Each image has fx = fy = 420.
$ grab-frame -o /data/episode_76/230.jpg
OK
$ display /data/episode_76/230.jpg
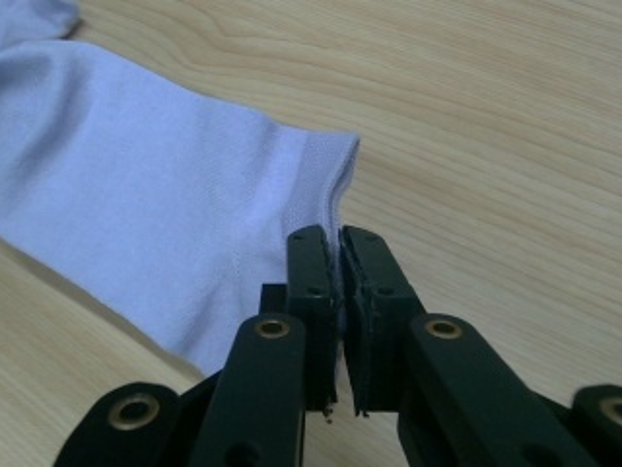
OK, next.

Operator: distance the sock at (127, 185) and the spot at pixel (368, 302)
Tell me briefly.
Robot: Roughly 10.5 centimeters in a straight line.
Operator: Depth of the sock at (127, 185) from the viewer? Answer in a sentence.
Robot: I'd estimate 14.5 centimeters.
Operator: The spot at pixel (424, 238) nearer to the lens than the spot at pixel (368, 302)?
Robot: No.
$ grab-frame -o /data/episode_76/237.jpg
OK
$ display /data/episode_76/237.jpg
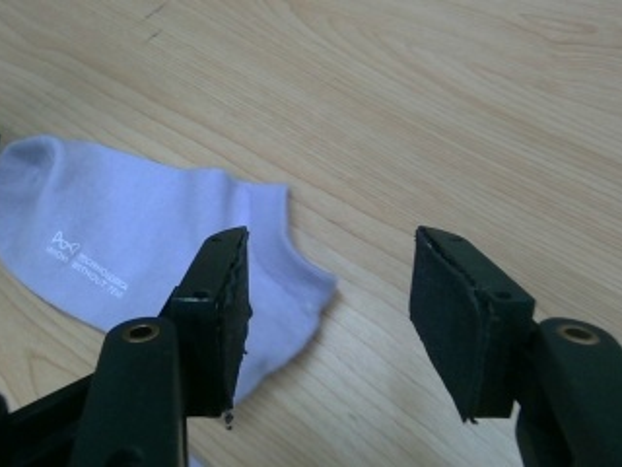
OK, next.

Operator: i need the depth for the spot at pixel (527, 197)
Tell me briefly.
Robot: About 17.6 centimeters from the camera.
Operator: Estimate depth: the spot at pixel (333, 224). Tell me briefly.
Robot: Estimated at 18.1 centimeters.
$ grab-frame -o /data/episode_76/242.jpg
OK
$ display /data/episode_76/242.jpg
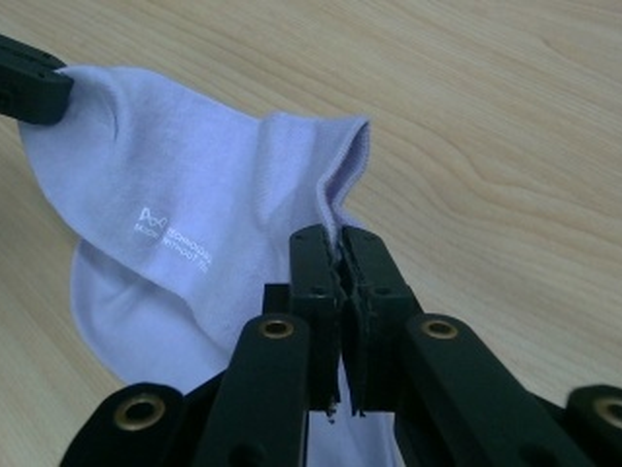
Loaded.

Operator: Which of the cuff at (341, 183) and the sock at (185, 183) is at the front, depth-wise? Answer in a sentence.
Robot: That's the cuff.
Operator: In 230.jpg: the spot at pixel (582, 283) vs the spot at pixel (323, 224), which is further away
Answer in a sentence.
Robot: The spot at pixel (582, 283) is the more distant one.
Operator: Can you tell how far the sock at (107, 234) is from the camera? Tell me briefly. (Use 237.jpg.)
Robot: Somewhere near 18.9 centimeters.
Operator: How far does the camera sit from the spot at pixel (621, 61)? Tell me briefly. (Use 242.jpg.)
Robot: 24.6 centimeters.
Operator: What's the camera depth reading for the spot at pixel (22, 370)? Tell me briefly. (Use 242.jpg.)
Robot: 19.3 centimeters.
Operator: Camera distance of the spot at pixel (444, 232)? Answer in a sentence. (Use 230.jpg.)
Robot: Its depth is about 17.1 centimeters.
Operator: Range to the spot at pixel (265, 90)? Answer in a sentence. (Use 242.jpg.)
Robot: That's 26.2 centimeters.
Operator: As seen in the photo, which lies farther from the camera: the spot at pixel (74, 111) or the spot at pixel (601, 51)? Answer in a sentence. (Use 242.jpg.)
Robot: The more distant is the spot at pixel (601, 51).
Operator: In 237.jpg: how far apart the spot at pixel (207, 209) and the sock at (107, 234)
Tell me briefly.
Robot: Approximately 4.9 centimeters.
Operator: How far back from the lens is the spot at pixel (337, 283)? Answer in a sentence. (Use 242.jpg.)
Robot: The camera is 8.7 centimeters from the spot at pixel (337, 283).
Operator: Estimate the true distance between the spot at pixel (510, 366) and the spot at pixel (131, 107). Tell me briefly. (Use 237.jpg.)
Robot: Roughly 23.0 centimeters in a straight line.
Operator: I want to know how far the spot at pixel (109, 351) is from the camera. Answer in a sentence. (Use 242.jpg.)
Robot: I'd estimate 19.2 centimeters.
